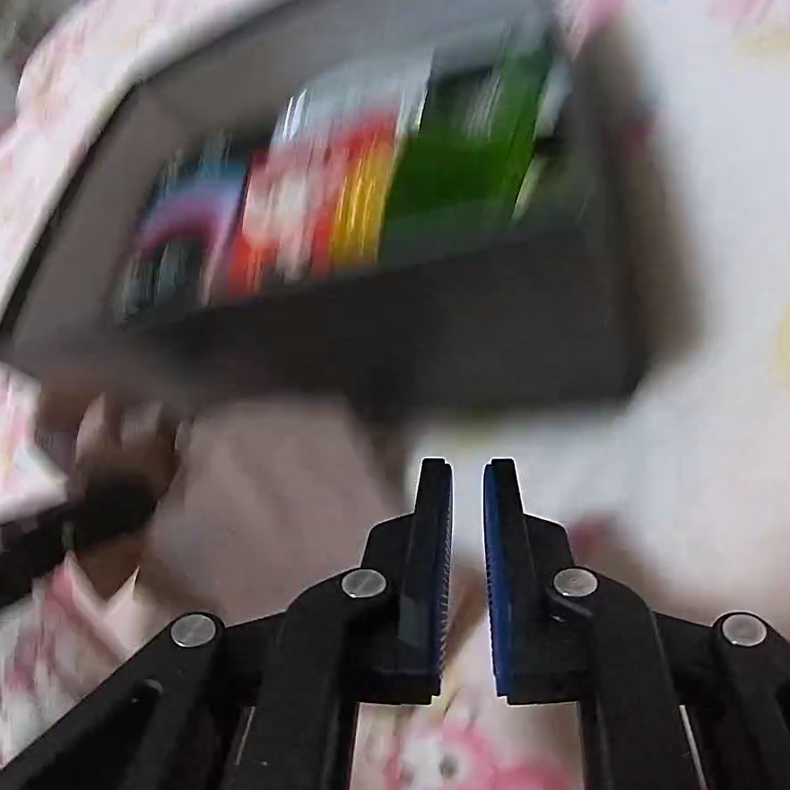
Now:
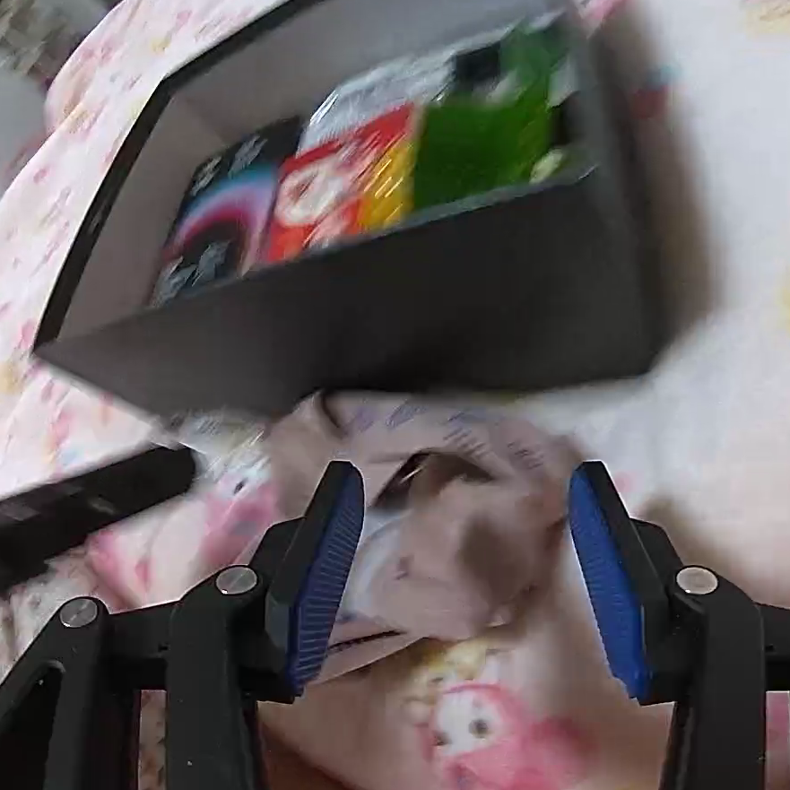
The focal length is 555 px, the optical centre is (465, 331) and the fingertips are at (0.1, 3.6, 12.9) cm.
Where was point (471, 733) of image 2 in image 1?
[438, 771]
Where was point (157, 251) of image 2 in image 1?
[119, 251]
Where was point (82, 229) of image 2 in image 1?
[44, 225]
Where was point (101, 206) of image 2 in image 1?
[64, 204]
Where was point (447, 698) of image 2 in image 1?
[413, 736]
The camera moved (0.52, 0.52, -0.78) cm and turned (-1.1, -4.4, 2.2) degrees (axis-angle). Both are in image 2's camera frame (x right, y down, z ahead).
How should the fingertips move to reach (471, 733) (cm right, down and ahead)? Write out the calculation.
Match in image 1: (438, 771)
Lens distortion: too large to triangulate
Estimated depth ≈ 12.5 cm
Right of the camera ≈ 0.2 cm
Down from the camera ≈ 11.2 cm
From the fingertips = (right, down, depth) − fingertips = (0.2, 11.2, 12.5) − (0.1, 3.6, 12.9) = (0.1, 7.6, -0.4) cm
Between the fingers? no
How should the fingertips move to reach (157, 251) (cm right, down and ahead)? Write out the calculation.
Match in image 1: (119, 251)
Lens distortion: too large to triangulate
Estimated depth ≈ 27.2 cm
Right of the camera ≈ -17.1 cm
Down from the camera ≈ -4.5 cm
From the fingertips = (right, down, depth) − fingertips = (-17.1, -4.5, 27.2) − (0.1, 3.6, 12.9) = (-17.2, -8.1, 14.3) cm
Between the fingers? no
